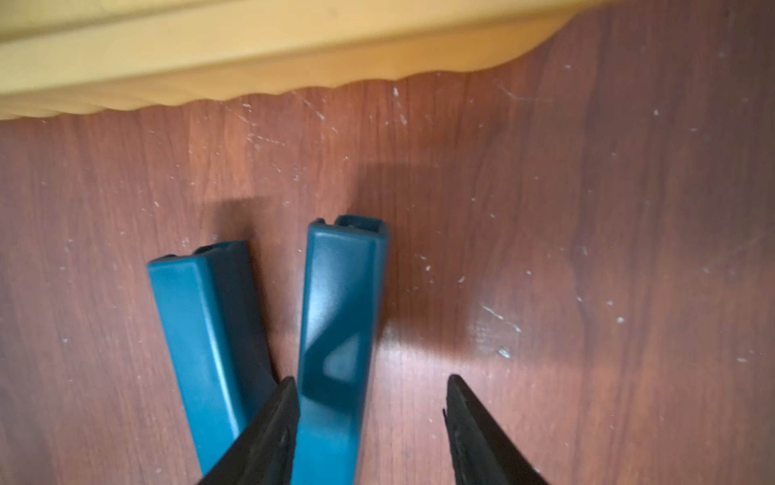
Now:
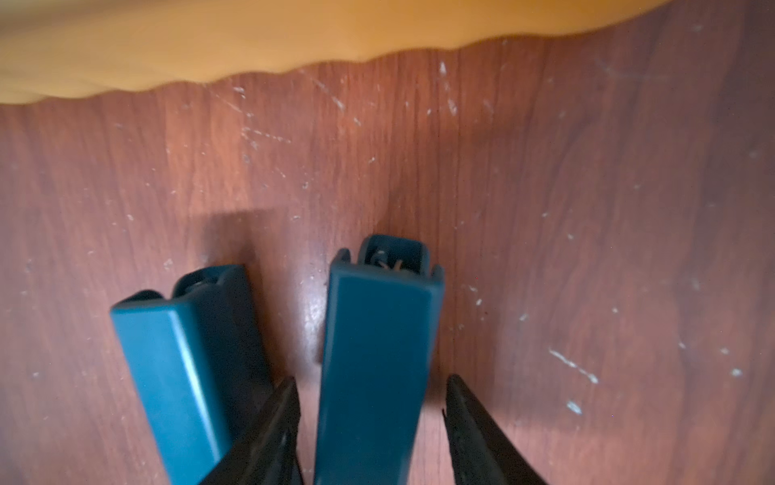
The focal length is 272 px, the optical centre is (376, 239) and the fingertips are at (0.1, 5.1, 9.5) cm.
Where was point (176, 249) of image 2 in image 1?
[193, 229]
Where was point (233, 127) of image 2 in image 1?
[241, 133]
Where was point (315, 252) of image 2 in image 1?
[302, 230]
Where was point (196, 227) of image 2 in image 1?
[209, 211]
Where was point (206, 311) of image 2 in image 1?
[219, 268]
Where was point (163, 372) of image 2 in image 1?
[186, 319]
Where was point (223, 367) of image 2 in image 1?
[229, 314]
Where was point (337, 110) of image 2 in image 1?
[320, 121]
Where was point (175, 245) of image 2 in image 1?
[191, 225]
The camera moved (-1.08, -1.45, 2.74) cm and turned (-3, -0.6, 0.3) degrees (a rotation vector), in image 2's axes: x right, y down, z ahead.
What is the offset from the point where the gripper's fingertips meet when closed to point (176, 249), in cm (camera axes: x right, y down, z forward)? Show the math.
Match in image 1: (193, 229)
Lens distortion: small
Corrected for the turn = (193, 229) rotated by (3, 0.6, -0.3) degrees = (196, 216)
Disparity in y = 216 - 249 = -33 px
Pixels from centre = 216 - 239 = -23 px
Depth = (focal length · move down - pixels from centre · move ahead) / disparity = (272 · (-1.45) - (-23) · 2.74) / (-33) = (-394.4 - (-63.02)) / (-33) = -331.38 / (-33) = 10.0 cm
Right of the camera = (x - centre x) · depth / focal length = (176 - 376) · 10.0 / 272 = -7.4 cm
Down from the camera = (y - centre y) · depth / focal length = (249 - 239) · 10.0 / 272 = 0.4 cm
From the fingertips = (right, down, depth) - fingertips = (-7.4, 0.4, 10.0) - (0.1, 5.1, 9.5) = (-7.5, -4.7, 0.5) cm
Is that point where the fingertips would close? no
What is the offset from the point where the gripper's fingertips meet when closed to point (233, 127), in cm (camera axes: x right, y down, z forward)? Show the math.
Match in image 1: (241, 133)
Lens distortion: small
Corrected for the turn = (241, 133) rotated by (3, 0.6, -0.3) degrees = (241, 118)
Disparity in y = 118 - 127 = -9 px, too small to triangulate
Estimated depth ≈ 9.1 cm
Right of the camera ≈ -4.8 cm
Down from the camera ≈ -3.5 cm
From the fingertips = (right, down, depth) - fingertips = (-4.8, -3.5, 9.1) - (0.1, 5.1, 9.5) = (-4.9, -8.6, -0.4) cm
Is that point where the fingertips would close? no
